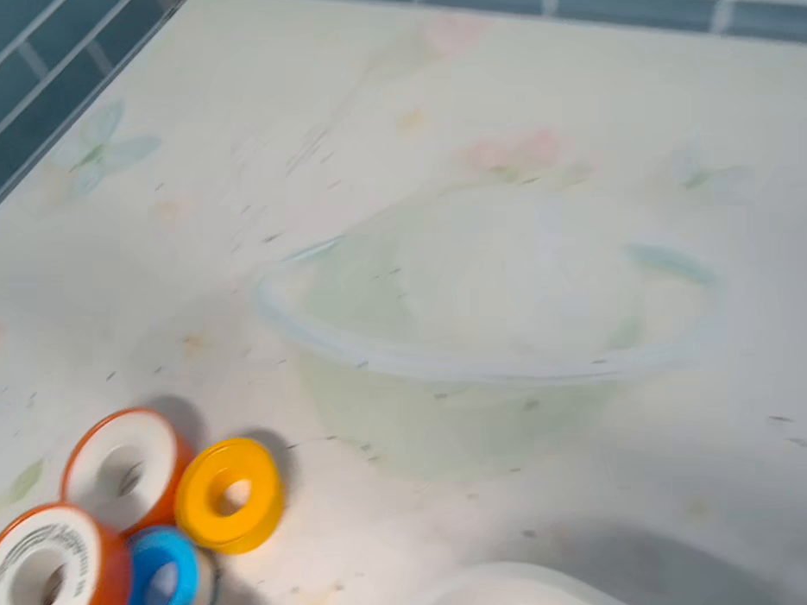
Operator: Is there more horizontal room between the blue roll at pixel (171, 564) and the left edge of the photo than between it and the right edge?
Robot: no
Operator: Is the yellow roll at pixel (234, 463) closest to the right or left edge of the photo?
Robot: left
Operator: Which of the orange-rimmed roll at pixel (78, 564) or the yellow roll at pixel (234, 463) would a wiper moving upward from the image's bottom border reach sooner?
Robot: the orange-rimmed roll
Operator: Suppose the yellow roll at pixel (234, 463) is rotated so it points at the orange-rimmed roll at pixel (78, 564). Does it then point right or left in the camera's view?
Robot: left
